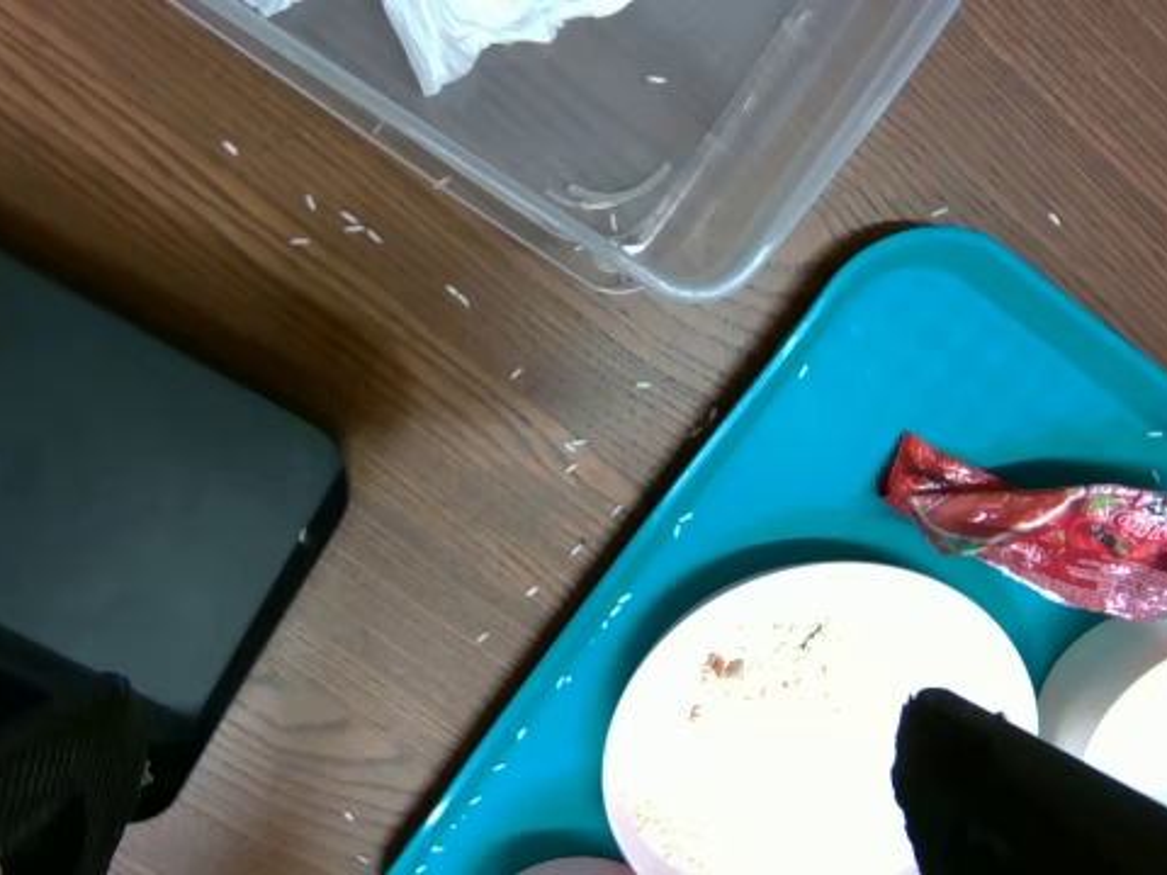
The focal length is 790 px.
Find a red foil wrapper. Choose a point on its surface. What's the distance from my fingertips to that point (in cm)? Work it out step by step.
Where the fingertips would meet: pixel (515, 718), depth ≈ 9.5 cm
Red foil wrapper: pixel (1129, 550), depth ≈ 30.0 cm
Forward = object depth - fingertip depth = 30.0 - 9.5 = 20.5 cm
Right of the fingertips ≈ 23.4 cm
Down from the fingertips ≈ 0.9 cm
Total distance = sqrt(forward^2 + right^2 + down^2) = sqrt(20.5^2 + 23.4^2 + 0.9^2) = 31.1 cm
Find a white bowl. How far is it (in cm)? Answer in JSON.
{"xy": [750, 774], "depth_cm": 35.1}
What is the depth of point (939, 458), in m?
0.319
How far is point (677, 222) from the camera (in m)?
0.299
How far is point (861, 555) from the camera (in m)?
0.333
